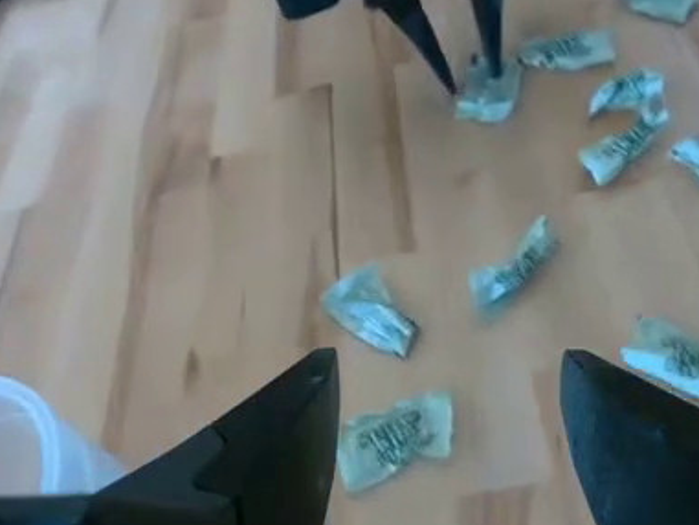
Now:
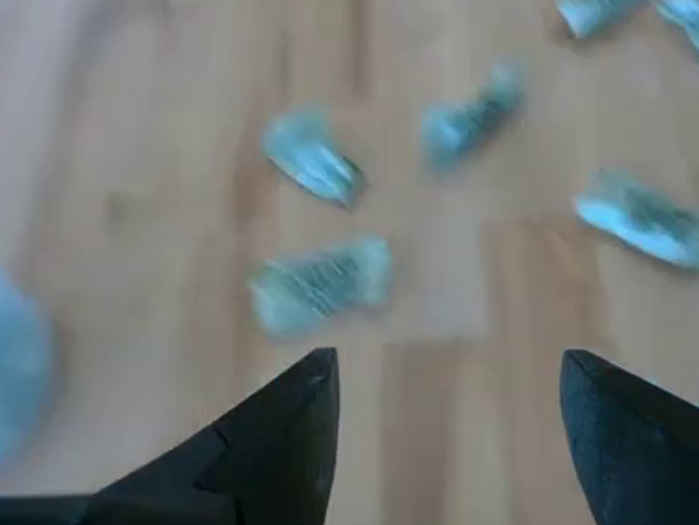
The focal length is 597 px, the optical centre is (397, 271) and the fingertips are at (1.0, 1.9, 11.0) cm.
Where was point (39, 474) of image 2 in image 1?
out of view
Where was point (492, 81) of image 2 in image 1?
[526, 232]
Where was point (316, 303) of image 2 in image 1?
[389, 458]
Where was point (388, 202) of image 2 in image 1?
[444, 355]
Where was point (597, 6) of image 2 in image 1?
[615, 156]
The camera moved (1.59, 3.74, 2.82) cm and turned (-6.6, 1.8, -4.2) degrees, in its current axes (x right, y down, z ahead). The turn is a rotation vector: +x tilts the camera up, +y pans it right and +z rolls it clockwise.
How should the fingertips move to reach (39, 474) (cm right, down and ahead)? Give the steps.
Match in image 1: out of view, so can't triangulate
Depth by eye ≈ 22.9 cm
Right of the camera ≈ -13.9 cm
Down from the camera ≈ 7.9 cm
Offset = (right, down, depth) − fingertips = (-13.9, 7.9, 22.9) − (1.0, 1.9, 11.0) = (-14.9, 6.0, 11.9) cm
Is that point where the fingertips would close? no
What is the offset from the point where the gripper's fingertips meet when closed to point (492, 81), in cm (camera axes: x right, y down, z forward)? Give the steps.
Match in image 1: (526, 232)
Lens distortion: small
With the camera's turn undone = (526, 232) rotated by (6.6, -1.8, 4.2) degrees = (513, 172)
Disparity in y = 172 − 81 = 91 px
Pixels from centre = 172 − 271 = -99 px
Depth = (focal length × move down − pixels from centre × move ahead) / disparity = (597 × 3.74 − (-99) × 2.82) / 91 = (2232.78 − (-279.18)) / 91 = 2511.96 / 91 = 27.6 cm
Right of the camera = (x − centre x) × depth / focal length = (492 − 397) × 27.6 / 597 = 4.4 cm
Down from the camera = (y − centre y) × depth / focal length = (81 − 271) × 27.6 / 597 = -8.8 cm
Offset = (right, down, depth) − fingertips = (4.4, -8.8, 27.6) − (1.0, 1.9, 11.0) = (3.4, -10.7, 16.6) cm
Is that point where the fingertips would close? no
